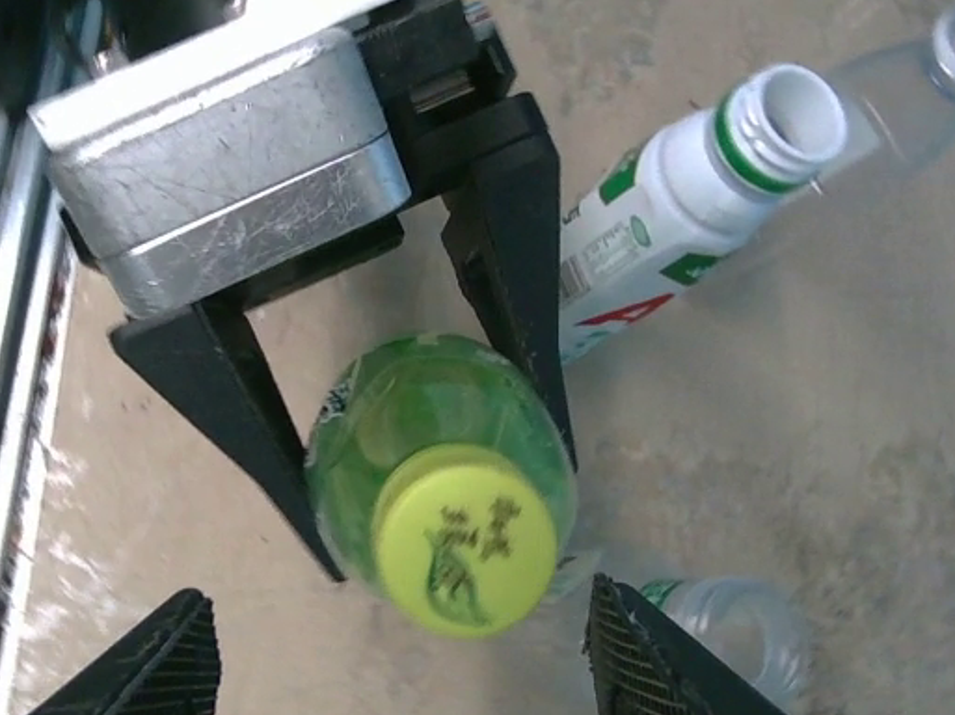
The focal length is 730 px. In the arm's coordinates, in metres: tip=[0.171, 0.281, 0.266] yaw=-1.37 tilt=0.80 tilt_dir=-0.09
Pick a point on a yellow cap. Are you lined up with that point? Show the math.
Yellow cap: pixel (462, 526)
Going straight down, the gripper lands at: (246, 594)
Error right in the picture ≈ 0.013 m
Error up in the picture ≈ 0.014 m
Picture right, in the arm's axes = (cos(yaw), sin(yaw)) = (cos(-1.37), sin(-1.37)) = (0.199, -0.980)
Picture up, in the arm's axes = (-sin(yaw), cos(yaw)) = (0.980, 0.199)
Move = error right × picture right + error up × picture up = 0.013 × (0.199, -0.980) + 0.014 × (0.980, 0.199) = (0.016, -0.010) m
Goal = tip + move = (0.171, 0.281) + (0.016, -0.010) = (0.187, 0.271) m
Length of the move = √(0.016² + (-0.010)²) = 0.019 m
Lined up (within 0.02 m)? 0.019 < 0.02, so yes
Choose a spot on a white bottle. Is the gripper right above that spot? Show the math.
White bottle: pixel (685, 196)
Going straight down, the gripper lands at: (246, 594)
Error right in the picture ≈ 0.133 m
Error up in the picture ≈ 0.135 m
Picture right, in the arm's axes = (cos(yaw), sin(yaw)) = (cos(-1.37), sin(-1.37)) = (0.199, -0.980)
Picture up, in the arm's axes = (-sin(yaw), cos(yaw)) = (0.980, 0.199)
Move = error right × picture right + error up × picture up = 0.133 × (0.199, -0.980) + 0.135 × (0.980, 0.199) = (0.159, -0.103) m
Goal = tip + move = (0.171, 0.281) + (0.159, -0.103) = (0.330, 0.178) m
Length of the move = √(0.159² + (-0.103)²) = 0.189 m
Lined up (within 0.02 m)? 0.189 ≥ 0.02, so no
